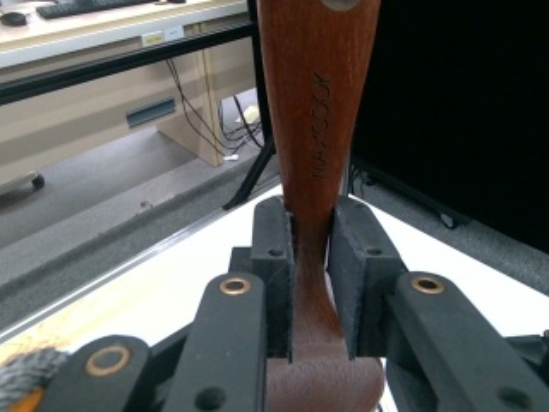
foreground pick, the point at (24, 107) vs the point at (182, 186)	The point at (24, 107).
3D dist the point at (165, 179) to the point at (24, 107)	0.7m.
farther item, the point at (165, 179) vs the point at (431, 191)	The point at (165, 179).
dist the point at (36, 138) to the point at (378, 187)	1.4m.
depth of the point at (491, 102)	1.0m.
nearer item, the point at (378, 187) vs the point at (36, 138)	The point at (36, 138).
